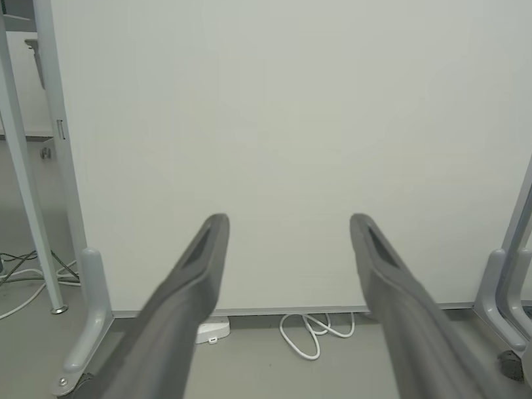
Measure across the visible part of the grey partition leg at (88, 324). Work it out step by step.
Physical span ≈ 24.3 cm
Endpoints: (74, 387), (102, 262)
Span in the image = √((102 − 74)² + (387 − 262)²) = 128 px
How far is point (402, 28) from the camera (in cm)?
58.5
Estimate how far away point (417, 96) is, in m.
0.633
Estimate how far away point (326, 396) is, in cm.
65.7
